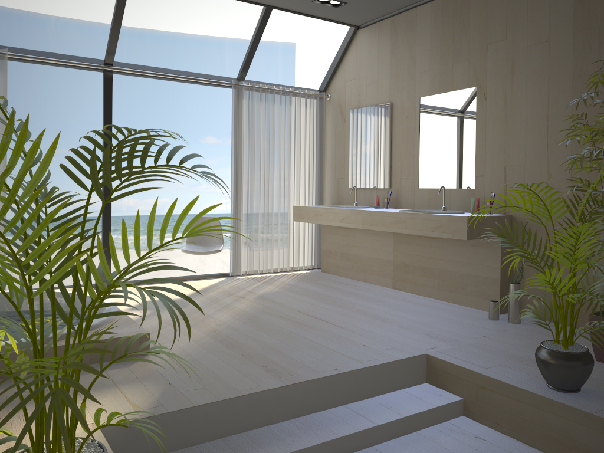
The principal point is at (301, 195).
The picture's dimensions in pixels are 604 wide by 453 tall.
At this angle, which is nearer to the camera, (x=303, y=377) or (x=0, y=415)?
(x=0, y=415)

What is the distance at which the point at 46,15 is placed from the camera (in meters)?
13.9

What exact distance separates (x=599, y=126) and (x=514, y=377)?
152 centimetres

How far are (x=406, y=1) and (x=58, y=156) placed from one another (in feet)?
39.0

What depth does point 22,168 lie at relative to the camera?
3.99 ft

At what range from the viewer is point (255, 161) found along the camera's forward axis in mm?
5708

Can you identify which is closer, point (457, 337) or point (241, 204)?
point (457, 337)

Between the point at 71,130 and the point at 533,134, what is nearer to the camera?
the point at 533,134

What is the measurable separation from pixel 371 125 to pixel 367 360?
3084 millimetres

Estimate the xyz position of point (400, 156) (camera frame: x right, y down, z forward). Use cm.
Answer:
(98, -39, 519)

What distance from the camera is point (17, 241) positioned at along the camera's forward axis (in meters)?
13.6

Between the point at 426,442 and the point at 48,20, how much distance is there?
14.8 metres

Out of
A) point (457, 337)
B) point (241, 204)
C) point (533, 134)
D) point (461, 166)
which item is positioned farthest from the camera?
point (241, 204)

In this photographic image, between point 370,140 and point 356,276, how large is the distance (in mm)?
1446

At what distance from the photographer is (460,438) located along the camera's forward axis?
8.46ft

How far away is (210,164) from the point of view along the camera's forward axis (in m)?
15.7

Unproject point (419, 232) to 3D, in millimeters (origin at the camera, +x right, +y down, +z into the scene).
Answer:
(952, 300, 4243)

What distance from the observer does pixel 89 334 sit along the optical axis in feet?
9.63

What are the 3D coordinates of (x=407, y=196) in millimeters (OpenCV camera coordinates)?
(1033, 15, 5095)

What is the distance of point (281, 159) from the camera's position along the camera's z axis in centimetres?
587

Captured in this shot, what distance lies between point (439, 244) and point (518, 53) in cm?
169

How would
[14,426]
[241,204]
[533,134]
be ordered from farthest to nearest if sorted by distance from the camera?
[241,204]
[533,134]
[14,426]

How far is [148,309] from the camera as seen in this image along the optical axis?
4.10 meters
